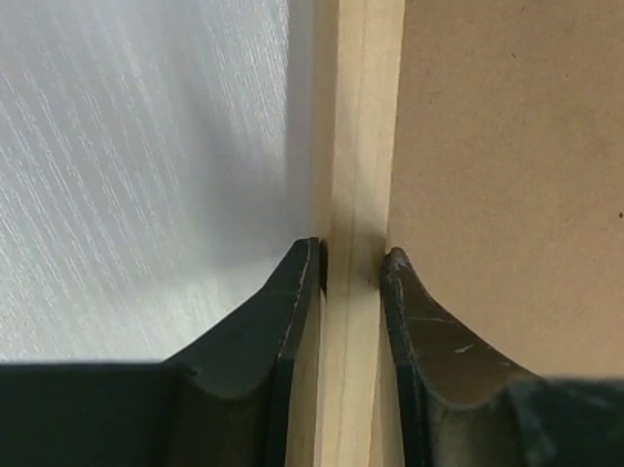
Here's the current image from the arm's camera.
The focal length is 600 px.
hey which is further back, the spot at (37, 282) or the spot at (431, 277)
spot at (431, 277)
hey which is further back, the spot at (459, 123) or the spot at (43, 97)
spot at (459, 123)
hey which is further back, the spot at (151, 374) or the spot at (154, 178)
spot at (154, 178)
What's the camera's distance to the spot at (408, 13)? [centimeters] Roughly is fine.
13
